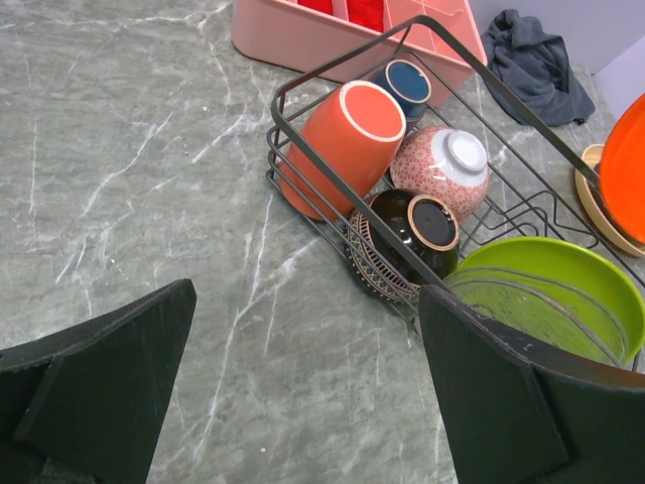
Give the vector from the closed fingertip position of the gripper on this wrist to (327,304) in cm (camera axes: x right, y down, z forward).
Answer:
(1.1, 3.6, 21.1)

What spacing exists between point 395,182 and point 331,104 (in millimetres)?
150

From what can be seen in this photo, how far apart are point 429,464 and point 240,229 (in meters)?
0.263

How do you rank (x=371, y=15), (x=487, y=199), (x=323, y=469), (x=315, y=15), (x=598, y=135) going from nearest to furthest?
(x=323, y=469), (x=315, y=15), (x=371, y=15), (x=487, y=199), (x=598, y=135)

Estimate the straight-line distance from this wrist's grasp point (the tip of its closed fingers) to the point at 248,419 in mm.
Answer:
193

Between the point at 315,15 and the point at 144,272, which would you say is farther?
the point at 315,15

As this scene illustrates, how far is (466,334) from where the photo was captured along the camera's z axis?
10.2 centimetres

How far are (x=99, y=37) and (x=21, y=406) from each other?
422 millimetres

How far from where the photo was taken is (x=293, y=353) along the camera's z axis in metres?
0.330

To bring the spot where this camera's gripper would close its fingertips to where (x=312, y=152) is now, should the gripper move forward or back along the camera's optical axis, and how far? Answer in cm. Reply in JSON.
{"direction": "forward", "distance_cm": 12.4}

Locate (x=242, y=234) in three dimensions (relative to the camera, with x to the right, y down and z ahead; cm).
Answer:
(-7.1, -0.9, 35.5)

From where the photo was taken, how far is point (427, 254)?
0.322 metres

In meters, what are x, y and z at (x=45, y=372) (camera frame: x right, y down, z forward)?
(-0.049, 0.023, 0.069)

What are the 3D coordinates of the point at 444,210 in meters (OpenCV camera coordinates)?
(0.109, -0.030, 0.346)

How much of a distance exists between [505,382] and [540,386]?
0.043 feet

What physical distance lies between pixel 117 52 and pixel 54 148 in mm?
125

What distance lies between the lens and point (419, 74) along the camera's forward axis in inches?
14.80

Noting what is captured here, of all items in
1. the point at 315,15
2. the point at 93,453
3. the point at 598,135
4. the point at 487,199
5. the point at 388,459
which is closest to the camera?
the point at 93,453

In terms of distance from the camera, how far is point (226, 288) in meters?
0.330

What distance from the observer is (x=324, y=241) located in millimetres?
386

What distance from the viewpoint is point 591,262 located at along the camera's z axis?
11.59 inches

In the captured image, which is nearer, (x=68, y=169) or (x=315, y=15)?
(x=68, y=169)

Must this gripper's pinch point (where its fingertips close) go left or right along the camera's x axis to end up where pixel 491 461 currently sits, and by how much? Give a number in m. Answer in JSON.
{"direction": "right", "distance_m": 0.044}

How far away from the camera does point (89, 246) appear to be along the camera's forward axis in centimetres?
30.1

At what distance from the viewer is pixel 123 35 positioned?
39.1cm

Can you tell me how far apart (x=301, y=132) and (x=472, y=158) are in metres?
0.184
